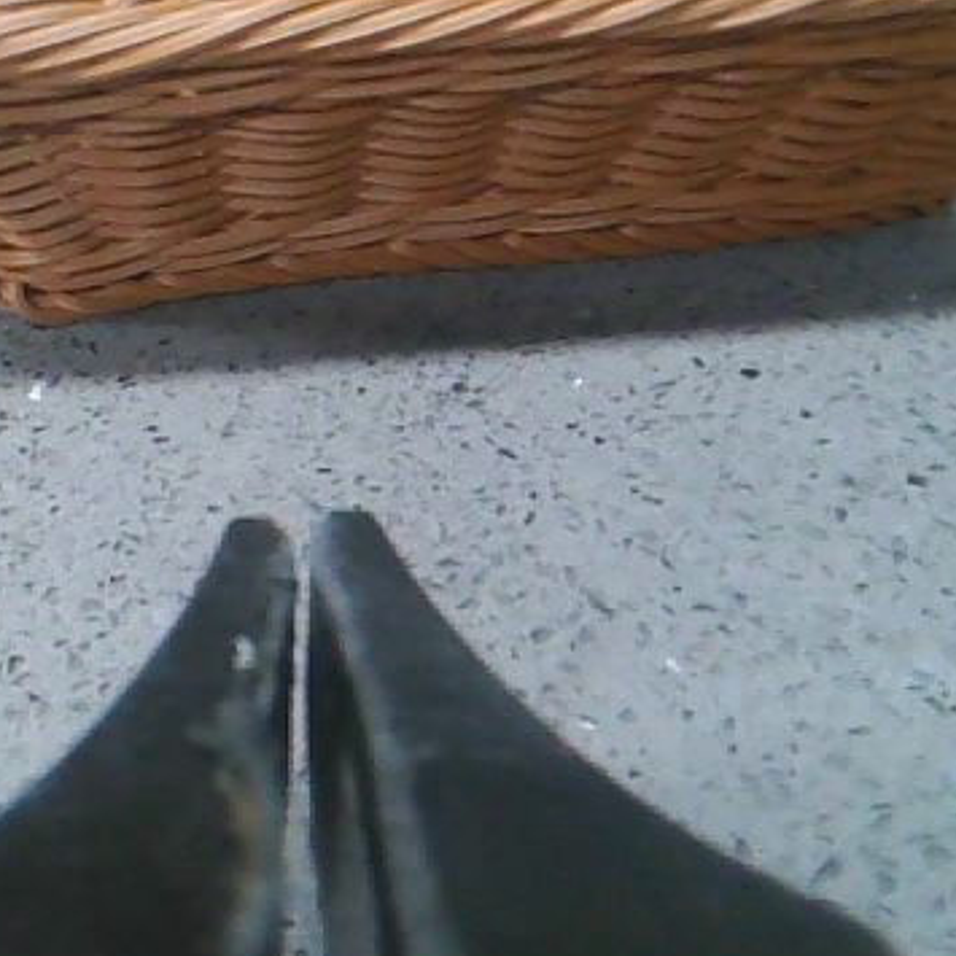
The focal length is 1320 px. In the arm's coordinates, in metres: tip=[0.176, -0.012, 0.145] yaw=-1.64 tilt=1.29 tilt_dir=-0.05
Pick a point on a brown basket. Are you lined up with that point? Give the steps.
Brown basket: pixel (451, 109)
Spot straight below the gripper: (297, 932)
Error right in the picture ≈ 0.024 m
Error up in the picture ≈ 0.098 m
Picture right, in the arm's axes = (cos(yaw), sin(yaw)) = (cos(-1.64), sin(-1.64)) = (-0.069, -0.998)
Picture up, in the arm's axes = (-sin(yaw), cos(yaw)) = (0.998, -0.069)
Move = error right × picture right + error up × picture up = 0.024 × (-0.069, -0.998) + 0.098 × (0.998, -0.069) = (0.096, -0.031) m
Target = tip + move = (0.176, -0.012) + (0.096, -0.031) = (0.272, -0.043) m
Distance to move = √(0.096² + (-0.031)²) = 0.101 m
Lined up (within 0.02 m)? 0.101 ≥ 0.02, so no
